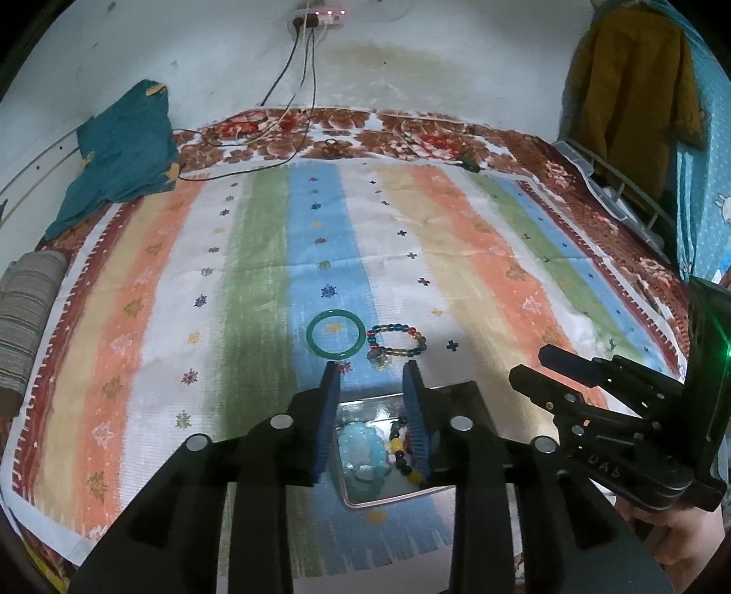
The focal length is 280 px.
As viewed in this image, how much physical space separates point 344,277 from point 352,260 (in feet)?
0.134

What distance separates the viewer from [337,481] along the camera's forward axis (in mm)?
226

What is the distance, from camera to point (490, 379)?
31.7cm

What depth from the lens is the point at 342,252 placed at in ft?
1.474

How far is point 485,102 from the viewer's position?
87.7 centimetres

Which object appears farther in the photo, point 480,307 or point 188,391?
point 480,307

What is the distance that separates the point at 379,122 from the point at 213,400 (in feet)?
3.062

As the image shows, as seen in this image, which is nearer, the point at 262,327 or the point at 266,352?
the point at 266,352

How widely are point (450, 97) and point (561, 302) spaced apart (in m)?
0.895

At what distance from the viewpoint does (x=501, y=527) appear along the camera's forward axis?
0.039m

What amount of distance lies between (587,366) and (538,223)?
2.045ft

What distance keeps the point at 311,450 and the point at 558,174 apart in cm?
125.4

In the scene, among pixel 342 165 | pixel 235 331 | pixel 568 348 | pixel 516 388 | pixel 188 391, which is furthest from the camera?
pixel 342 165

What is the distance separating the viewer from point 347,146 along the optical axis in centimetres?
75.9

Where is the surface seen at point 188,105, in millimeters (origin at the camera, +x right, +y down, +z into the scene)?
(-640, -691, 688)

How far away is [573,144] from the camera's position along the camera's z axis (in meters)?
0.910

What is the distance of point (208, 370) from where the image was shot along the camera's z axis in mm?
287

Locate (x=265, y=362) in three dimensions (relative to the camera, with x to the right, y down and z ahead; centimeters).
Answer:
(-11.5, 7.6, 30.6)

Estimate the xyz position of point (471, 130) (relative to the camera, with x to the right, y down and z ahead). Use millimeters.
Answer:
(418, -663, 922)

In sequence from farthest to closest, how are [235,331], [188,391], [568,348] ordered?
[568,348] → [235,331] → [188,391]

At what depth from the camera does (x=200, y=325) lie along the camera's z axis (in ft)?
1.070

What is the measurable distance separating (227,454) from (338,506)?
205mm

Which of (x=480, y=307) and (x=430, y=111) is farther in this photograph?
(x=430, y=111)
